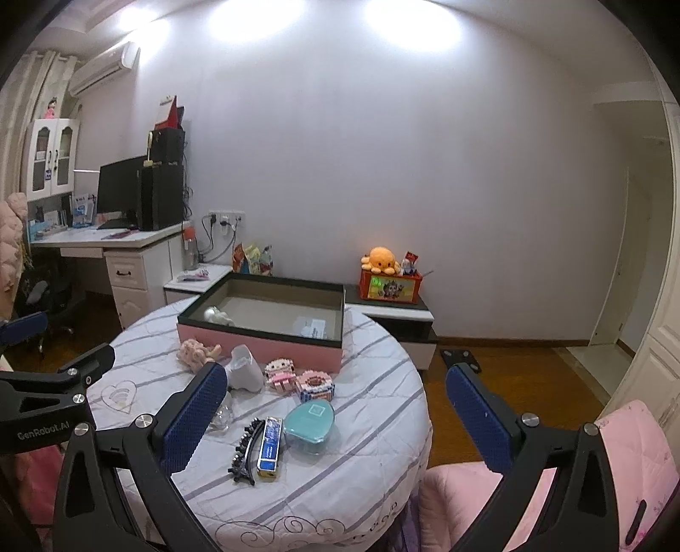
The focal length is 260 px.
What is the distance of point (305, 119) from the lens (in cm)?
125.1

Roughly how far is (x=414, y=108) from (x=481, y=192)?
26.25 inches

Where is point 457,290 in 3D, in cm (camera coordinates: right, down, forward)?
(82.8, -0.3, 164.3)

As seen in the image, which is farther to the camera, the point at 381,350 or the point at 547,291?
the point at 547,291

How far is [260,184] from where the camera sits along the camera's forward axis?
1.397m

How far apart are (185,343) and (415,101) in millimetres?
1619

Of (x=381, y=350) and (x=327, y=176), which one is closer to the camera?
(x=381, y=350)

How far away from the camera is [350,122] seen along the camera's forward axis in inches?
49.51

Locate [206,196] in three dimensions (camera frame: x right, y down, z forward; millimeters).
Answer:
(-795, -588, 1412)

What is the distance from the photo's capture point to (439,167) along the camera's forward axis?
1.346 meters

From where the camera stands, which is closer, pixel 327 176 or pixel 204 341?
pixel 204 341

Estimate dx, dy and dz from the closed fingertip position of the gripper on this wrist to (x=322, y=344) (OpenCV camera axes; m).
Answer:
(-0.019, 0.042, 0.255)

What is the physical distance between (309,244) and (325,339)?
1.212 meters

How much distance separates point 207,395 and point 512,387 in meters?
1.847

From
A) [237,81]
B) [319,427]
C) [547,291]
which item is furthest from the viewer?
[547,291]

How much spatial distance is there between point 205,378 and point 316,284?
0.514 meters

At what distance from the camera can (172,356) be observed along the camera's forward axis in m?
0.364

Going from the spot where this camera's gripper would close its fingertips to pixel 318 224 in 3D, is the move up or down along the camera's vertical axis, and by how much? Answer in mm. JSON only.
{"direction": "up", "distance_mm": 424}

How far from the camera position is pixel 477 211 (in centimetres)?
144.0

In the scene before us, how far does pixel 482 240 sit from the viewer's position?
59.47 inches

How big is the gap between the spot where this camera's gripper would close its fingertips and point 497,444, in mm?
86

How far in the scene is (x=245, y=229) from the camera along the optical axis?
149.7 cm

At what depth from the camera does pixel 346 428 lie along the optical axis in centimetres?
29.2

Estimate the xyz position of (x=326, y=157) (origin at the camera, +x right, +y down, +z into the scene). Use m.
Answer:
(-0.046, -0.751, 1.342)

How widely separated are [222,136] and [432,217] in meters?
1.361

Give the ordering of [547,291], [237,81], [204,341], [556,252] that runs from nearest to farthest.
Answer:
[204,341] → [237,81] → [556,252] → [547,291]

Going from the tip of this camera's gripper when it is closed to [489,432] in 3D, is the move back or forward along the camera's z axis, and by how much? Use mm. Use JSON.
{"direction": "back", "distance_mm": 63}
